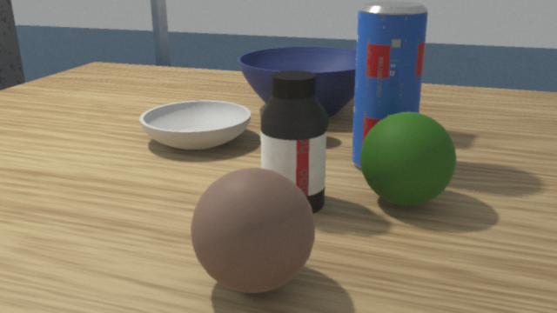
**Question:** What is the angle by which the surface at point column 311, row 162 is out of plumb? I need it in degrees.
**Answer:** 0

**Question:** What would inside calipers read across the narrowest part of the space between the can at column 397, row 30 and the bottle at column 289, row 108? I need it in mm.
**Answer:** 58

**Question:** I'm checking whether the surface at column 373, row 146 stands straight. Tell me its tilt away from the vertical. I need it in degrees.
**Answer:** 26

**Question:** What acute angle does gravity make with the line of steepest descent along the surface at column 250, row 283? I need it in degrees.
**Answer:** 25

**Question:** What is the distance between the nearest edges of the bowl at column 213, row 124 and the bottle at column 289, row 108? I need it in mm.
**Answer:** 91

